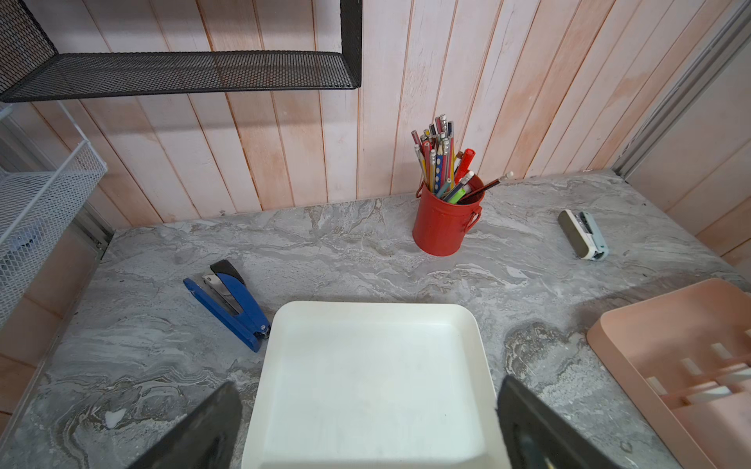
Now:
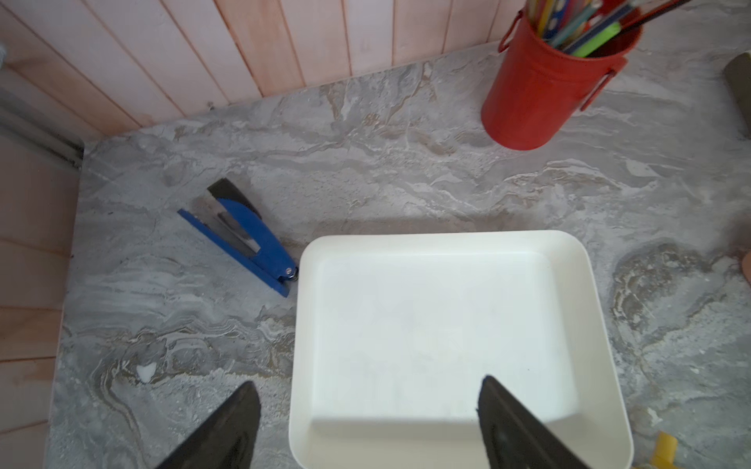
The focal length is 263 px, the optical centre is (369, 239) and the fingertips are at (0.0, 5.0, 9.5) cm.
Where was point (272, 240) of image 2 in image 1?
[254, 304]
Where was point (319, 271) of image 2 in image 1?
[288, 327]
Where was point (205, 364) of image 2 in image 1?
[173, 410]
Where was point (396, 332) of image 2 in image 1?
[343, 382]
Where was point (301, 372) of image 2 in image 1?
[259, 417]
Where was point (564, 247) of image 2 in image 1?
[464, 319]
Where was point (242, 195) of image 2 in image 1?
[236, 271]
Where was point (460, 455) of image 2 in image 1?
out of view
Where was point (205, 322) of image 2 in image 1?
[182, 372]
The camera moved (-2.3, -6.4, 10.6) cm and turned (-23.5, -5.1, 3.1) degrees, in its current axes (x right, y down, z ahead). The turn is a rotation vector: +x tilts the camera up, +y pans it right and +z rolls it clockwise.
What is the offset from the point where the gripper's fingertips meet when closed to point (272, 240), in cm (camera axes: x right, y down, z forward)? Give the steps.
Same point in image 1: (254, 304)
Lens distortion: small, but non-square pixels can throw off triangulation
Estimated depth ≈ 27.6 cm
Right of the camera = (x − centre x) × depth / focal length = (272 − 369) × 27.6 / 263 = -10.2 cm
Down from the camera = (y − centre y) × depth / focal length = (240 − 239) × 27.6 / 263 = 0.1 cm
From the fingertips = (right, down, depth) − fingertips = (-10.2, 0.1, 27.6) − (0.0, 5.0, 9.5) = (-10.2, -4.9, 18.1) cm
Between the fingers? no
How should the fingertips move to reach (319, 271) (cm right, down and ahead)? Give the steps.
Same point in image 1: (288, 327)
Lens distortion: small, but non-square pixels can throw off triangulation
Estimated depth ≈ 27.9 cm
Right of the camera ≈ -5.2 cm
Down from the camera ≈ 3.1 cm
From the fingertips = (right, down, depth) − fingertips = (-5.2, 3.1, 27.9) − (0.0, 5.0, 9.5) = (-5.2, -1.9, 18.4) cm
Between the fingers? no
